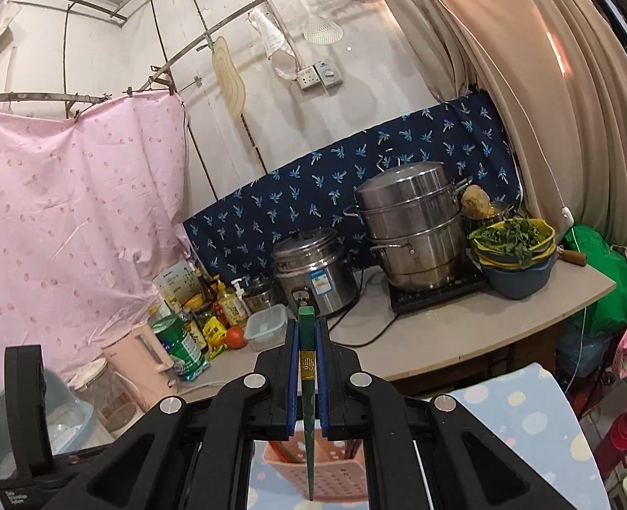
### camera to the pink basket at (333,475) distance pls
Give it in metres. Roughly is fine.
0.27 metres.

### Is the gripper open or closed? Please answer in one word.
Closed

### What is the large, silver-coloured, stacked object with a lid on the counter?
It is a metal steamer pot.

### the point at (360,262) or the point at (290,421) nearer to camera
The point at (290,421).

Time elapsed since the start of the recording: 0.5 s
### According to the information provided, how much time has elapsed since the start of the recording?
0.5 seconds

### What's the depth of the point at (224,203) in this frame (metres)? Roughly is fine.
1.11 metres.

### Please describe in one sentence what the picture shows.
A black gripper holds a slender green object above a pink basket in a kitchen area, with metal pots, bottles and leafy greens on a counter behind it.

